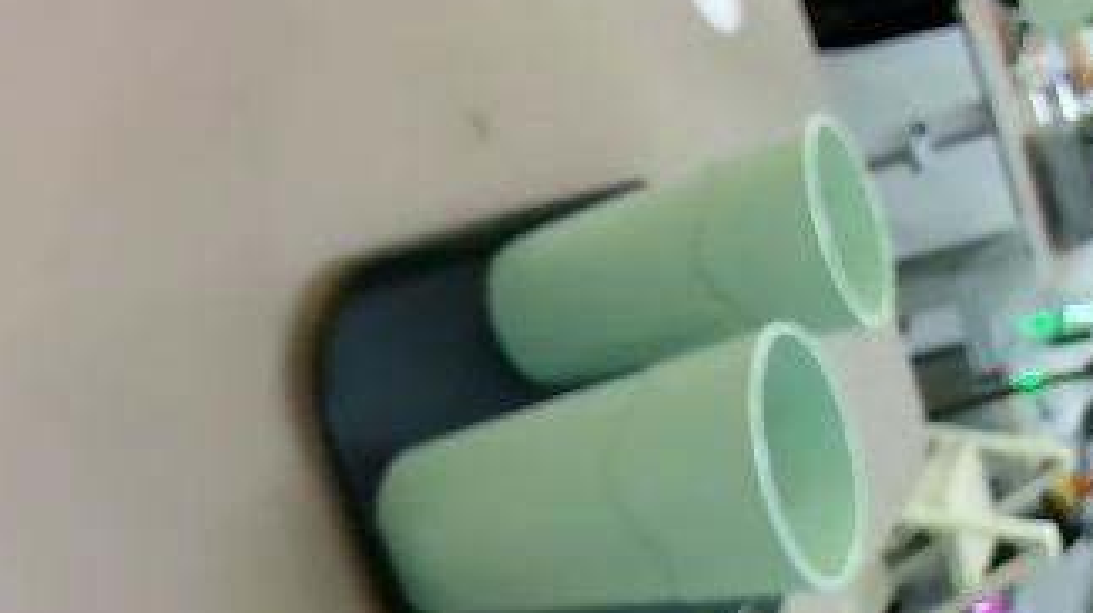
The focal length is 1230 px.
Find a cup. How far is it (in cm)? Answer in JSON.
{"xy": [678, 266], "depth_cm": 47.6}
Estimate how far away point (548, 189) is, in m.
0.596
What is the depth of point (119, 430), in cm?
35.3
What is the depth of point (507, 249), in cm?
53.6
